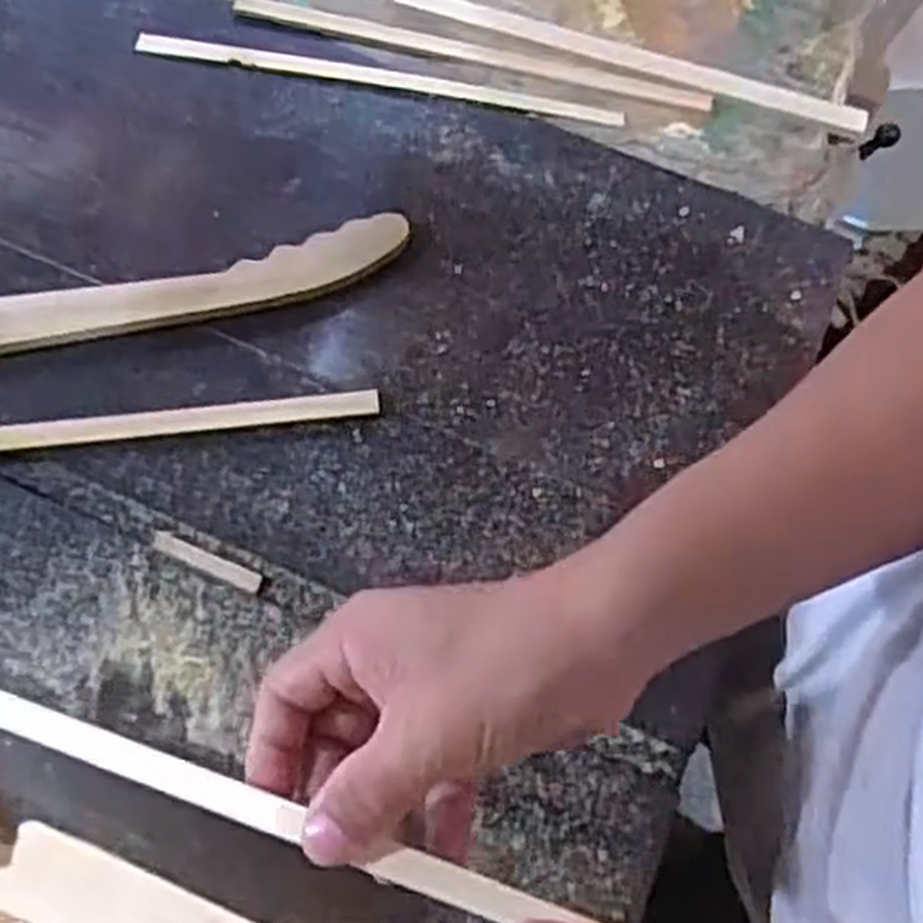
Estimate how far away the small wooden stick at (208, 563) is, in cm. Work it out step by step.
Endpoints: (152, 537), (263, 587)
True size ~ 6.2 cm
Size in pixels = sqrt((263 - 152)**2 + (587 - 537)**2) = 122 px
Focal length ~ 1080 px
Depth = focal length * true size / size in pixels = 1080 * 6.2 / 122 = 54.9 cm
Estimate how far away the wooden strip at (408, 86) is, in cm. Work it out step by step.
Endpoints: (134, 39), (624, 116)
True size ~ 31.3 cm
Size in pixels = sqrt((624 - 134)**2 + (116 - 39)**2) = 496 px
Depth = focal length * true size / size in pixels = 1080 * 31.3 / 496 = 68.2 cm
